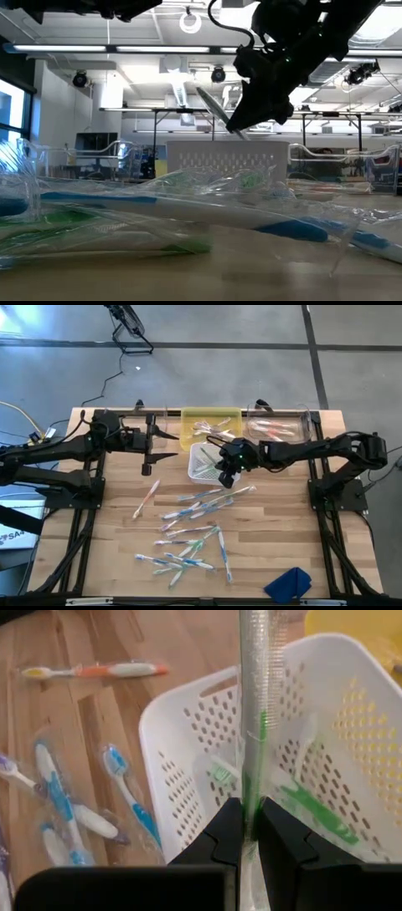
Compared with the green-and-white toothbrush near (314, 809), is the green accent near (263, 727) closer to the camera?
Yes.

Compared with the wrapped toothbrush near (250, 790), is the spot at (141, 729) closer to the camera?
No.

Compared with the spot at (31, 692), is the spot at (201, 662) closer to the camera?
Yes.

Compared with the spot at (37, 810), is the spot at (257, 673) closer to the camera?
Yes.

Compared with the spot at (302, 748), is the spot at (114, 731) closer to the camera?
No.

